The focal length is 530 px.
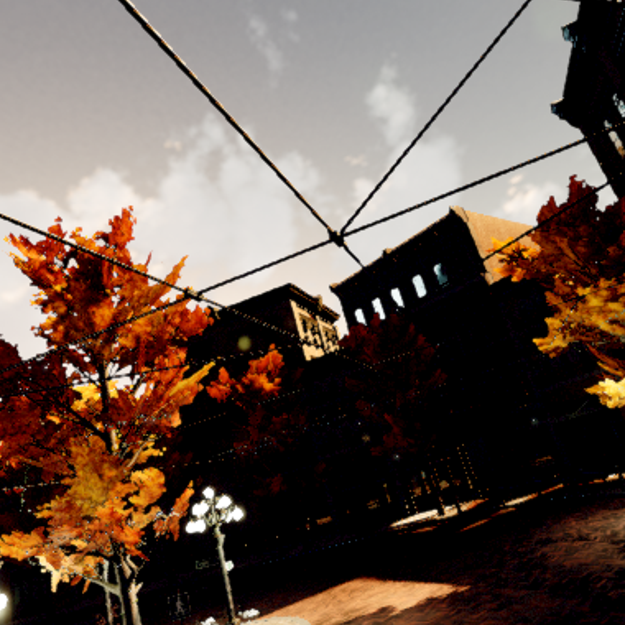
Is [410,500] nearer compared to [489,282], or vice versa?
[489,282]

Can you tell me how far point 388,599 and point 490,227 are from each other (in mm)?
21269

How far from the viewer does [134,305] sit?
38.7 feet

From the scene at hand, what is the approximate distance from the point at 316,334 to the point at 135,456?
86.3ft

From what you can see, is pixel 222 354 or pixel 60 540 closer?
pixel 60 540

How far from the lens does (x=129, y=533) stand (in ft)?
33.3

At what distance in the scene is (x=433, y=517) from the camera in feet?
86.8

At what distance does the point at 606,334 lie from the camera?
17.9 m

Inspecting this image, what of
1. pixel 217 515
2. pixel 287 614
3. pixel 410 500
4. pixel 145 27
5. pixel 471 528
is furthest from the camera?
pixel 410 500

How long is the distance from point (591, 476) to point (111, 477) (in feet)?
69.2

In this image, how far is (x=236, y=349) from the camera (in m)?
35.2

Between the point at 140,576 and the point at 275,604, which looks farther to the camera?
the point at 140,576

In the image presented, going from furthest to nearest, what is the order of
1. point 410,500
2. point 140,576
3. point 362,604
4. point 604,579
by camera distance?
1. point 140,576
2. point 410,500
3. point 362,604
4. point 604,579

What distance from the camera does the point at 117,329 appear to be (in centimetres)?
1158

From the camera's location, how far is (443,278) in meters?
29.4

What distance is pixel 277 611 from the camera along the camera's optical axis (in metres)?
17.0

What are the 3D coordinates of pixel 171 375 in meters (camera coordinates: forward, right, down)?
(11.42, -3.03, 1.29)

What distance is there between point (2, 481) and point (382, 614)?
1283 inches

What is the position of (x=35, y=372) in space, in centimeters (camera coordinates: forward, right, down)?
(1066, -558, 114)

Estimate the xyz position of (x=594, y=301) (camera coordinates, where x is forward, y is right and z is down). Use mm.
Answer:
(17107, 9114, -440)

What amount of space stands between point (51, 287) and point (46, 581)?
86.2 ft

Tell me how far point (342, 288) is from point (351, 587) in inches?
786

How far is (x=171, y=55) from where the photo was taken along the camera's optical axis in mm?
1964
